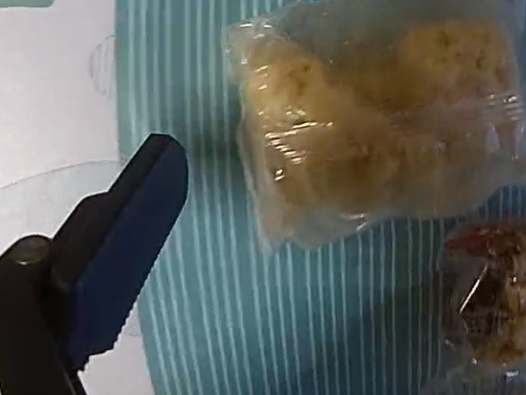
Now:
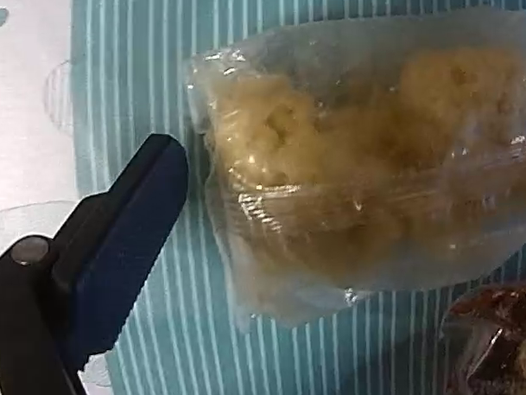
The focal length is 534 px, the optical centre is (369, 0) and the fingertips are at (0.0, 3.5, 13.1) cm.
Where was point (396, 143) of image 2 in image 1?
[393, 90]
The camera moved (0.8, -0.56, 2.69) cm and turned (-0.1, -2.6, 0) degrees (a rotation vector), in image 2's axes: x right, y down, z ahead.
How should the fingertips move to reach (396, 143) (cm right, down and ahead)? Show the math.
In image 1: (393, 90)
Lens distortion: small
Without the rotation = (393, 90) rotated by (0.1, 2.6, 0) degrees = (417, 89)
Shift in y = 89 - 143 = -54 px
Pixels from centre = 89 - 0 = 89 px
Depth = (focal length × move down - pixels from centre × move ahead) / shift = (534 × (-0.56) - 89 × 2.69) / (-54) = (-299.04 - 239.41) / (-54) = -538.45 / (-54) = 10.0 cm
Right of the camera = (x - centre x) × depth / focal length = (396 - 369) × 10.0 / 534 = 0.5 cm
Down from the camera = (y - centre y) × depth / focal length = (143 - 0) × 10.0 / 534 = 2.7 cm
Offset = (right, down, depth) - fingertips = (0.5, 2.7, 10.0) - (0.0, 3.5, 13.1) = (0.5, -0.8, -3.1) cm
Between the fingers? maybe
